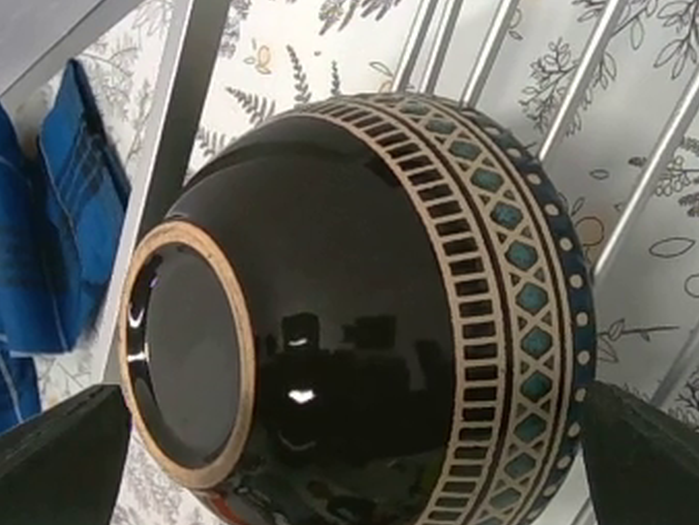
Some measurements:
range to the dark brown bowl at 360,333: 14cm
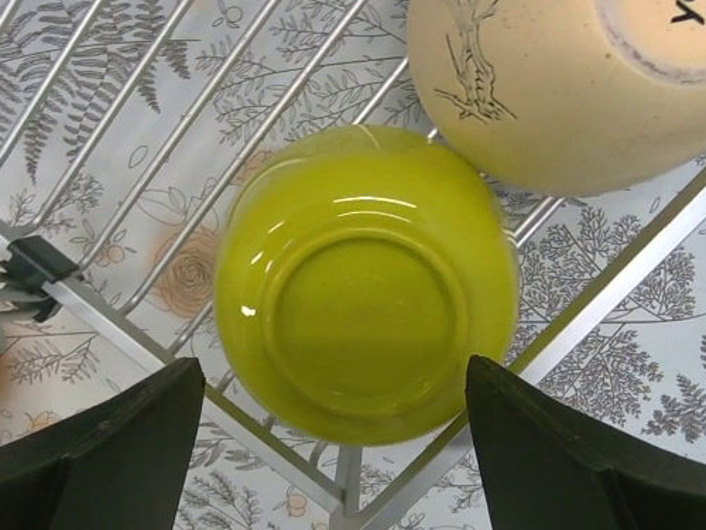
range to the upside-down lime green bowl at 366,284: 16cm
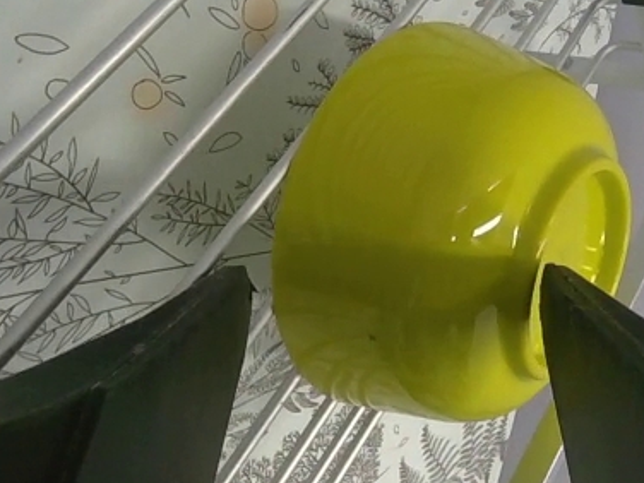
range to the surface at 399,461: 33cm
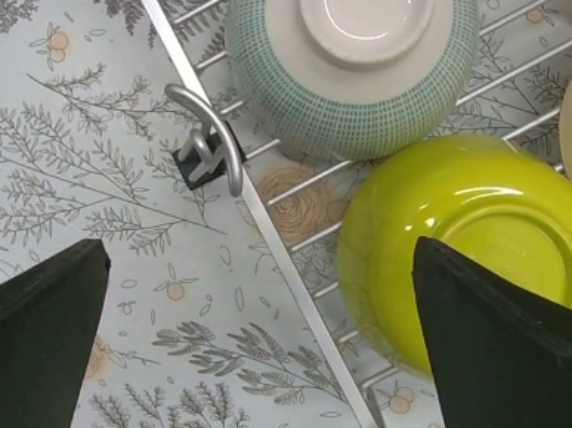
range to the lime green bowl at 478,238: 21cm
